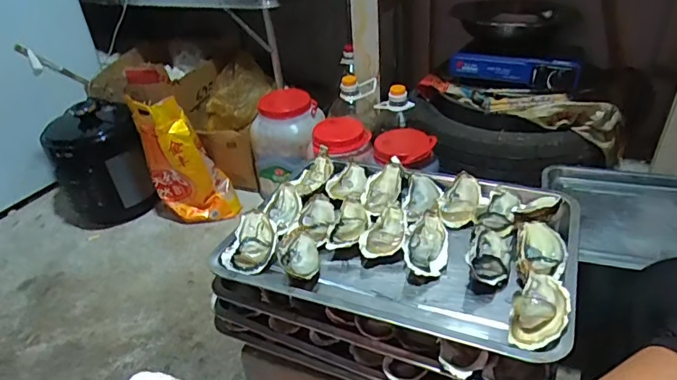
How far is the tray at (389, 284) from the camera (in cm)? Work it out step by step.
Opposite edges: (210, 270), (578, 230)
Physical size ≈ 45.3 cm
Size in the image = √((578 − 210)² + (270 − 230)²) = 370 px
Focal length ≈ 490 px
Depth = focal length × physical size ÷ size in the image = 490 × 45.3 ÷ 370 = 60.0 cm
